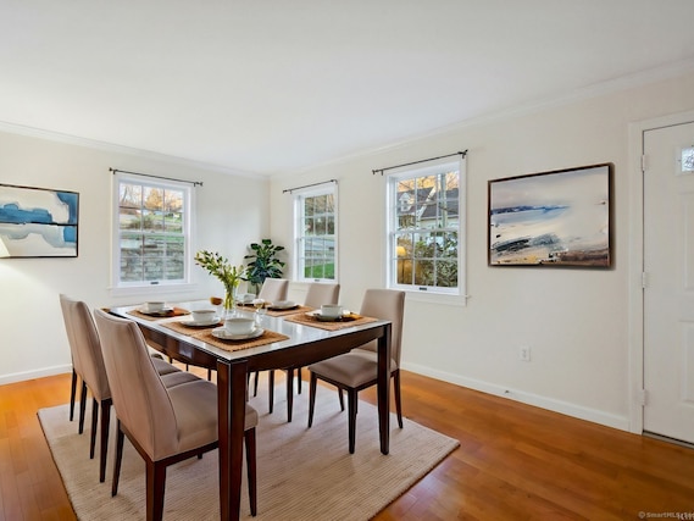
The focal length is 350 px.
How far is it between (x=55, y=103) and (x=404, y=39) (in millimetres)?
2781

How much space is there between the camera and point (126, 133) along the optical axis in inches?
137

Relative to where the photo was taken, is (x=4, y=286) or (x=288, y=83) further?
(x=4, y=286)

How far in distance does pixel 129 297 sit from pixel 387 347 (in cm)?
329

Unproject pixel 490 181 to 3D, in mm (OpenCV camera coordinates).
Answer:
(1282, -710, 3239)

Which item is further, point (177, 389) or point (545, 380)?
point (545, 380)

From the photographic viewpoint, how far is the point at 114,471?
1747 mm

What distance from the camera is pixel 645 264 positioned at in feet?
8.42

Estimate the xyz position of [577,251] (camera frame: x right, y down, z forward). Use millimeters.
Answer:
(1763, -64, 2808)

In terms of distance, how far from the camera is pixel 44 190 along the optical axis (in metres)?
3.40

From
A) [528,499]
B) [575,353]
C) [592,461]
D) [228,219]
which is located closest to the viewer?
[528,499]

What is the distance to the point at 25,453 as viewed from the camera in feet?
6.98

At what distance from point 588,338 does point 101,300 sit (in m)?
4.69

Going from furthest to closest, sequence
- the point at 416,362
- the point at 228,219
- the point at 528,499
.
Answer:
the point at 228,219 > the point at 416,362 > the point at 528,499

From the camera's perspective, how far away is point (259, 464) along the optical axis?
6.82 ft

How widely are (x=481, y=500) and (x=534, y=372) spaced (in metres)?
1.51

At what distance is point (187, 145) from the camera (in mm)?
3932

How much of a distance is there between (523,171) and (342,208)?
2074 mm

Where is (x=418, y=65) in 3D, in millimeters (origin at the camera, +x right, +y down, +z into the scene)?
(470, -1289, 2364)

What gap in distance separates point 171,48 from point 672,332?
3718 mm

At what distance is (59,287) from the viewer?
352cm

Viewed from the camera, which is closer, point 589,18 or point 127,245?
point 589,18

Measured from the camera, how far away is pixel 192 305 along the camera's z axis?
2.89 metres
